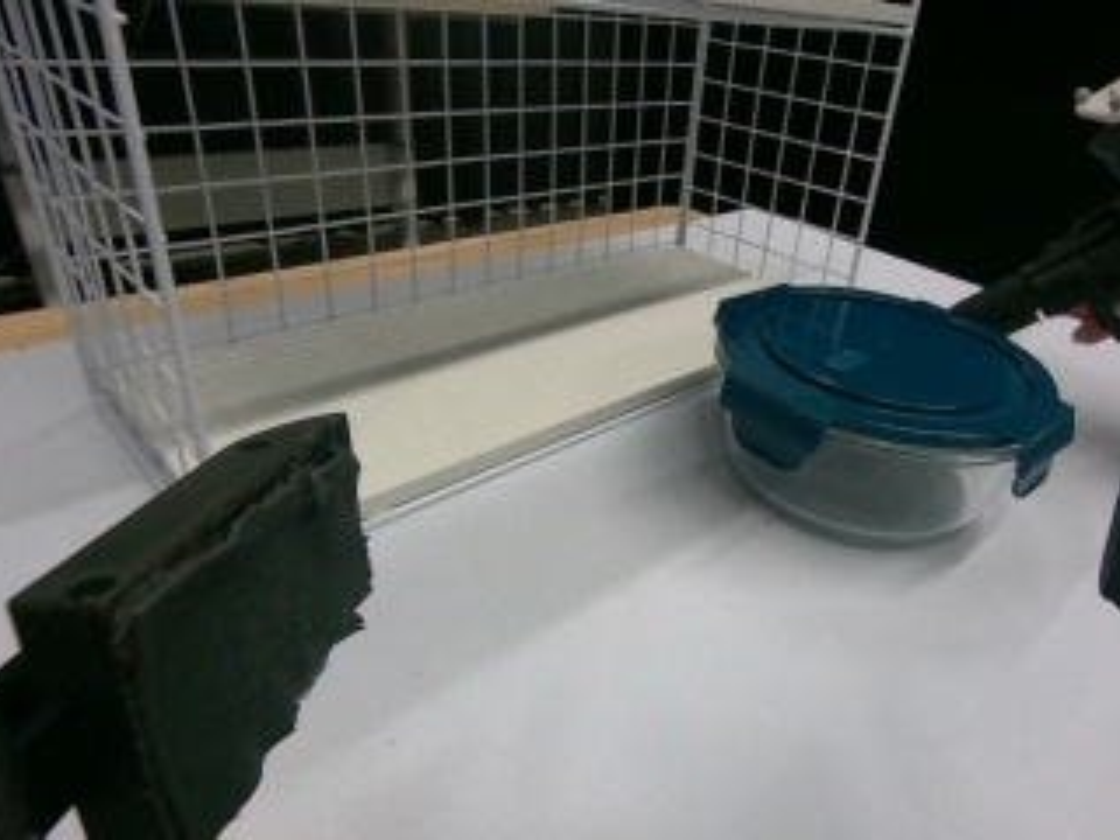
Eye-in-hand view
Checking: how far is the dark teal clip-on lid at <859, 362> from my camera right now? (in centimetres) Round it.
35 centimetres
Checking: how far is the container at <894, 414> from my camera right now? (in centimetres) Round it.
30 centimetres
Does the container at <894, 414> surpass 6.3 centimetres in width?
yes
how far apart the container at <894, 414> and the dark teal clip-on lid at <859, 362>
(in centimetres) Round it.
5 centimetres
